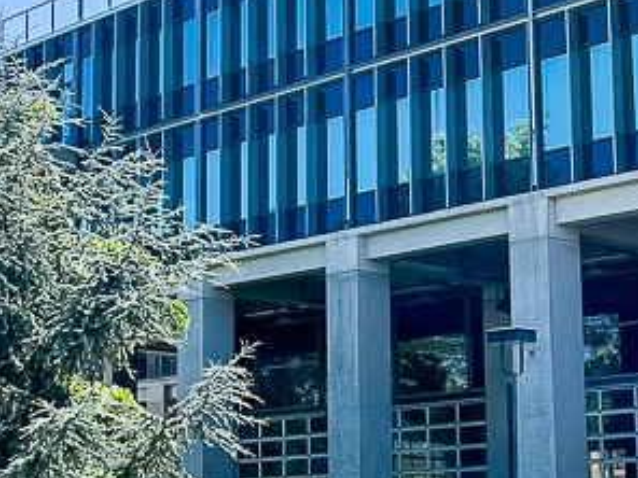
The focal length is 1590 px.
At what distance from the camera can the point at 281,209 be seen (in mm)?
39657

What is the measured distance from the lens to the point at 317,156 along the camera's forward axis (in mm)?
38712

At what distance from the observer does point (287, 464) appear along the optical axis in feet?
147

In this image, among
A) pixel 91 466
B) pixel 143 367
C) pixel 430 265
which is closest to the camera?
pixel 91 466

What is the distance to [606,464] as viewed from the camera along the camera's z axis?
37.7m

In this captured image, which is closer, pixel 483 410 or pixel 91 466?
pixel 91 466

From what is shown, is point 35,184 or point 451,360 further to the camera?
point 451,360

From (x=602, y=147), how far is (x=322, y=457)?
14333 millimetres

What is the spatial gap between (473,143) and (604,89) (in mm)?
3532

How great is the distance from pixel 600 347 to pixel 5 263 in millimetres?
24773

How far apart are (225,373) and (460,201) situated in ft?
62.9

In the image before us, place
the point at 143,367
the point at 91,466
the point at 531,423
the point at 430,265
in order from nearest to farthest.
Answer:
the point at 91,466
the point at 531,423
the point at 430,265
the point at 143,367

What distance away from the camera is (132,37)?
145 ft

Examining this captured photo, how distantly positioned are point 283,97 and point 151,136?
5.19 meters

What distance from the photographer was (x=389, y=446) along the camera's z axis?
37784 millimetres

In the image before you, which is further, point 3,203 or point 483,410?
point 483,410

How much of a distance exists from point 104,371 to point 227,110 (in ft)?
81.5

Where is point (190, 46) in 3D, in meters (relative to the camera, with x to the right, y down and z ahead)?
(-3.44, -5.18, 42.43)

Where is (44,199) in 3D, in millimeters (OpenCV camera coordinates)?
(-2852, -408, 16362)

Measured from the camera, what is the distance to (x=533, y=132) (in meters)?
33.7

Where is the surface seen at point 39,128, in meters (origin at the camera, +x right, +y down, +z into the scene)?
(-2.97, -1.18, 16.74)

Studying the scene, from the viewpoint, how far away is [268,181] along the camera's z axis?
131 feet

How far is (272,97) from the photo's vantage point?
130 feet
